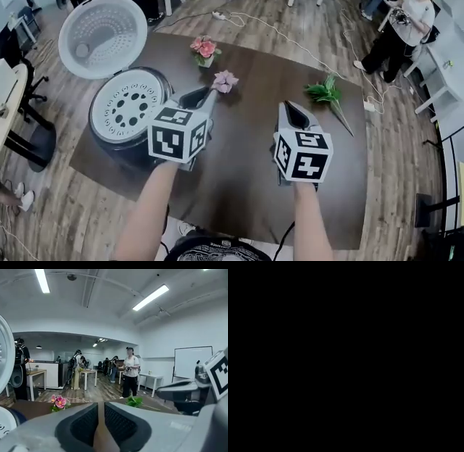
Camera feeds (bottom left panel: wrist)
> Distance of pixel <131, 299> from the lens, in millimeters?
Depth: 2311 mm.
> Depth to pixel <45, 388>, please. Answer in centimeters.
That's 179.7 cm.
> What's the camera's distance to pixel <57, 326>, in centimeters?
I'd estimate 212.2 cm.
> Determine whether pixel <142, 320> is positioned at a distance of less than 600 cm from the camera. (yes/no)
yes
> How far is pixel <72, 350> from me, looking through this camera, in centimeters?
I'd estimate 469.1 cm.
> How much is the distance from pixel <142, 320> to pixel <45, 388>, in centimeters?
~473.7 cm
